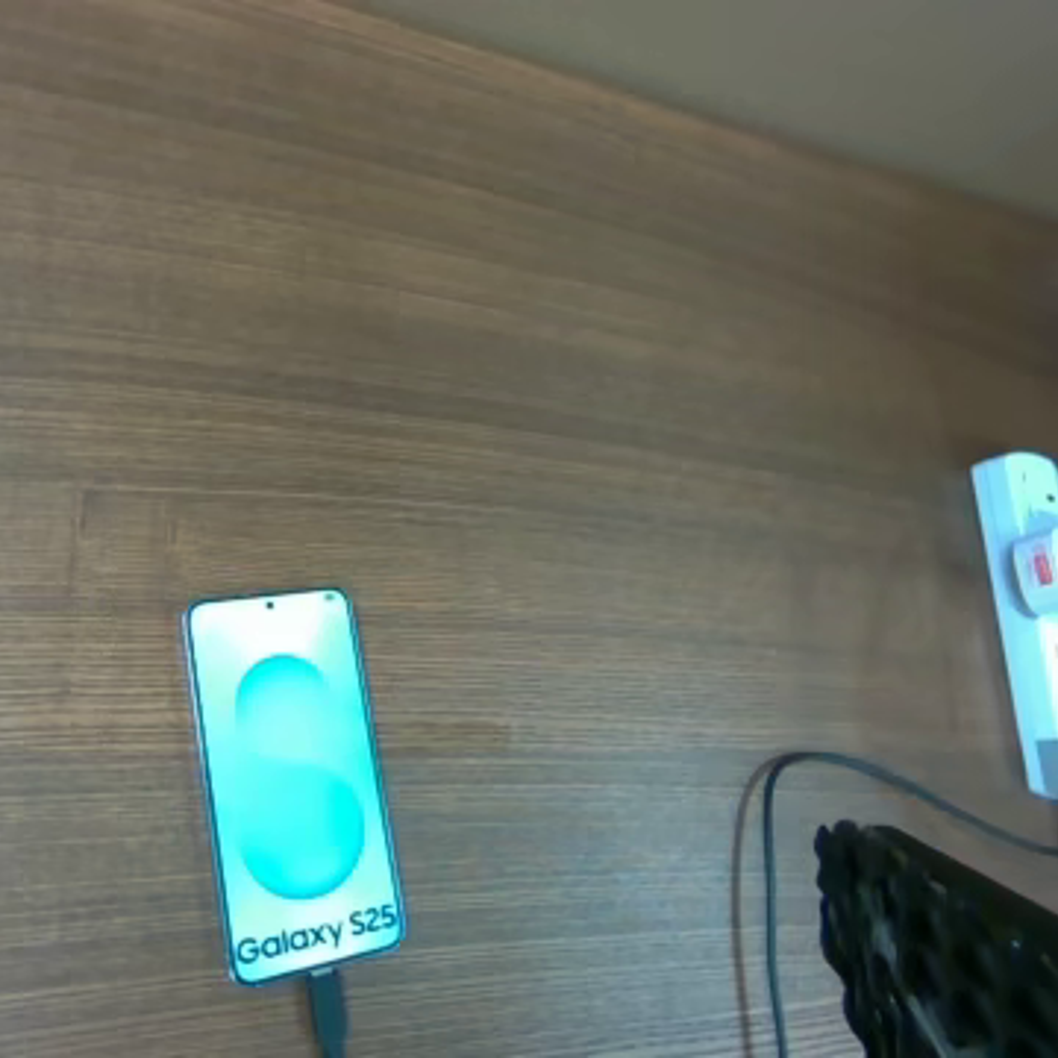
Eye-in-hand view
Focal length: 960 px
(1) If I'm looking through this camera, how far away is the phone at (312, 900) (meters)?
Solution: The phone at (312, 900) sits about 0.364 meters away.
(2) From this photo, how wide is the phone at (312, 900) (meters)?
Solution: Just about 0.068 meters.
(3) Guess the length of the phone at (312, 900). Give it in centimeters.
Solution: Around 14.2 centimeters, longest side.
